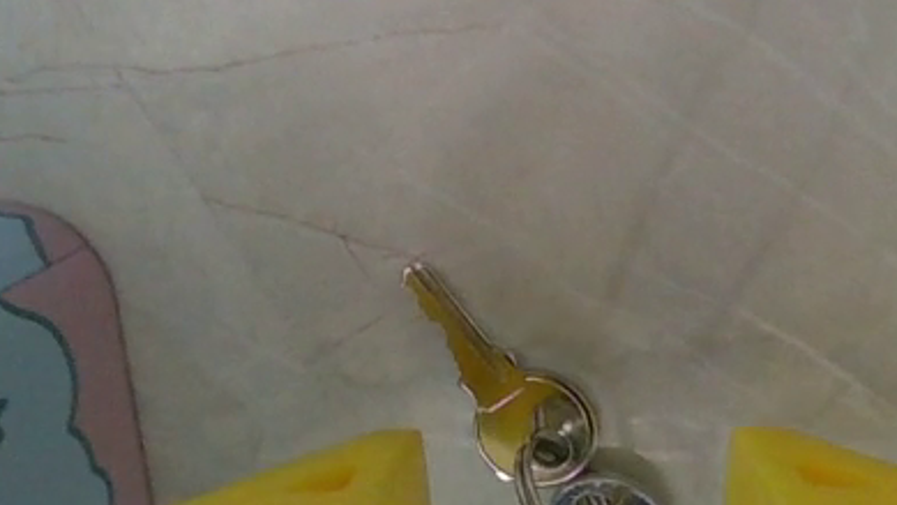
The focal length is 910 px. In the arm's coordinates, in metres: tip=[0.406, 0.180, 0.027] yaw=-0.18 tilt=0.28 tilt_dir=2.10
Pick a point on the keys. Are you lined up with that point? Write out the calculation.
Keys: pixel (524, 423)
Spot straight below the gripper: (590, 419)
Offset right in the image ≈ -0.007 m
Offset up in the image ≈ 0.000 m
Image right, in the arm's axes = (cos(yaw), sin(yaw)) = (cos(-0.18), sin(-0.18)) = (0.984, -0.179)
Image up, in the arm's axes = (-sin(yaw), cos(yaw)) = (0.179, 0.984)
Move = offset right × image right + offset up × image up = -0.007 × (0.984, -0.179) + 0.000 × (0.179, 0.984) = (-0.007, 0.001) m
New position = tip + move = (0.406, 0.180) + (-0.007, 0.001) = (0.399, 0.181) m
Length of the move = √((-0.007)² + 0.001²) = 0.007 m
Lined up (within 0.02 m)? 0.007 < 0.02, so yes
